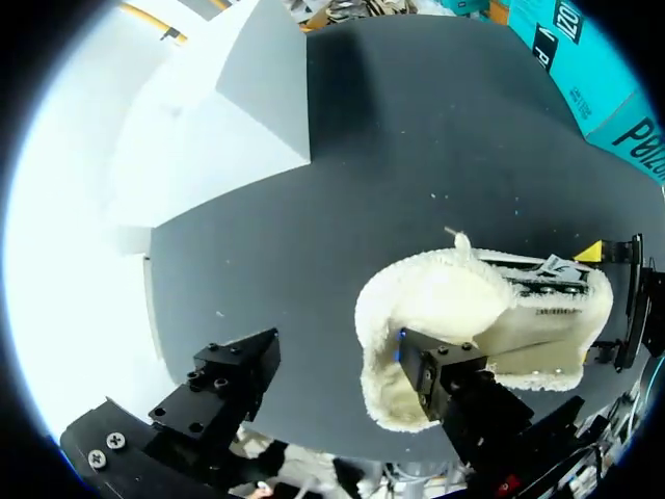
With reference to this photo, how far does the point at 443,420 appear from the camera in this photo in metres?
0.053

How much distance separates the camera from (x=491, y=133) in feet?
0.530

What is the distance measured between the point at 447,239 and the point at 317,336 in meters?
0.160

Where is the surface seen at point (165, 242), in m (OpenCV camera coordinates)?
(-0.328, -0.024, 0.323)

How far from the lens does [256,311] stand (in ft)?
0.804

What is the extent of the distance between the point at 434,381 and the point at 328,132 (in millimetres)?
244

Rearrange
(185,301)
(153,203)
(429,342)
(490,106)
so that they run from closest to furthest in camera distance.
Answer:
(429,342) < (490,106) < (153,203) < (185,301)

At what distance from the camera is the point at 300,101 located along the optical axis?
0.210 m

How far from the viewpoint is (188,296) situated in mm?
295

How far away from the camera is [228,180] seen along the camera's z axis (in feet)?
0.728

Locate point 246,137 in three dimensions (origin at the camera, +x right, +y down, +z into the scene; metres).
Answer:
(-0.074, -0.095, 0.148)

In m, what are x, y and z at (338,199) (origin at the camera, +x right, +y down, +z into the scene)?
(0.000, -0.056, 0.215)

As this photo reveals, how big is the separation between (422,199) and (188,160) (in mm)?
222

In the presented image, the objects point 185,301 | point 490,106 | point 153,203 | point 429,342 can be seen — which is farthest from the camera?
point 185,301

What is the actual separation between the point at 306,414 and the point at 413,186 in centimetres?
29.1

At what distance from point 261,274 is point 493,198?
25.9 centimetres

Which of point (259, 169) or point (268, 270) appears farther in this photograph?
point (268, 270)

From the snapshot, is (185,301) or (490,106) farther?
(185,301)

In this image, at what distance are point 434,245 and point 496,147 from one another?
0.423 ft

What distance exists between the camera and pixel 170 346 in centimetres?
33.0

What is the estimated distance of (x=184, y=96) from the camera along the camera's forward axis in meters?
0.086

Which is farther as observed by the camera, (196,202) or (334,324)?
(196,202)

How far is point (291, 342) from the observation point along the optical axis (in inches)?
9.02
